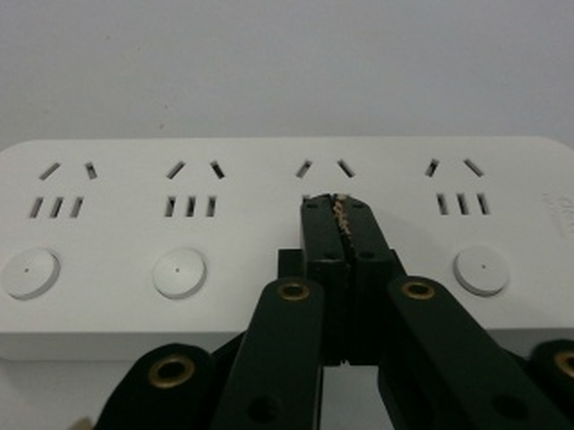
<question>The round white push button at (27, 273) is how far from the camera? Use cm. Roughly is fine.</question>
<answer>approx. 11 cm</answer>
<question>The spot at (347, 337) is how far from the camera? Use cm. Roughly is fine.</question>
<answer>approx. 8 cm</answer>
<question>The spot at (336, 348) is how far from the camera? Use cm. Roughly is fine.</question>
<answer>approx. 8 cm</answer>
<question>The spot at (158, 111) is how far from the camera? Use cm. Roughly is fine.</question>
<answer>approx. 19 cm</answer>
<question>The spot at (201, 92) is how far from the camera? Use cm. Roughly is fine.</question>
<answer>approx. 19 cm</answer>
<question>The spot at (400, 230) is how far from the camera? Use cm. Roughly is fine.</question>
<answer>approx. 11 cm</answer>
